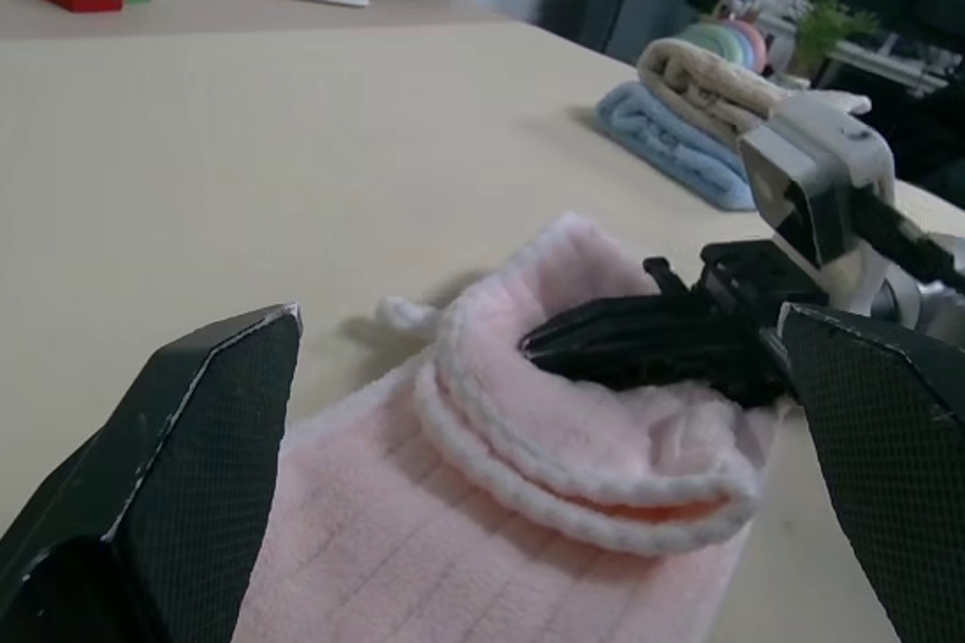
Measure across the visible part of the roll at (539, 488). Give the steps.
Actual size ≈ 13.6 cm
Opposite edges: (298, 424), (743, 543)
Size in the image = sqrt((743 - 298)^2 + (543 - 424)^2) = 461 px
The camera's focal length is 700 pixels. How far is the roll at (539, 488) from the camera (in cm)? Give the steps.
Distance from the camera = focal length * actual size / size in the image = 700 * 13.6 / 461 = 20.7 cm
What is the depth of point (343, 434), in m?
0.198
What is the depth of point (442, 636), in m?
0.155
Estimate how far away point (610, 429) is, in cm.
22.0
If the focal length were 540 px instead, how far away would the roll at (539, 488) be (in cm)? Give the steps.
Distance from the camera = focal length * actual size / size in the image = 540 * 13.6 / 461 = 15.9 cm
